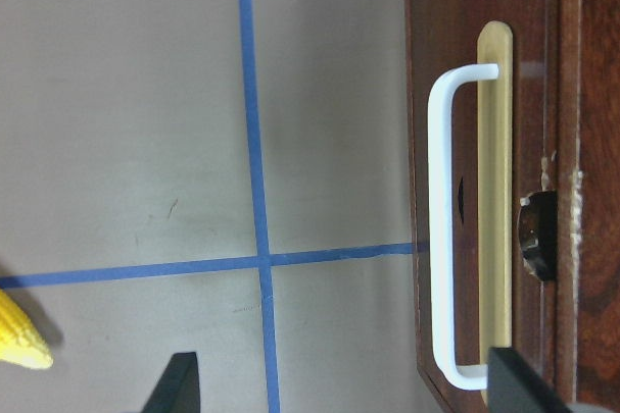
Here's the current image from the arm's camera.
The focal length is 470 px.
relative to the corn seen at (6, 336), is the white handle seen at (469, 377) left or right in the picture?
right
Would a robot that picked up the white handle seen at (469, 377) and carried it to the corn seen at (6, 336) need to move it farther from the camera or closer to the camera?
farther
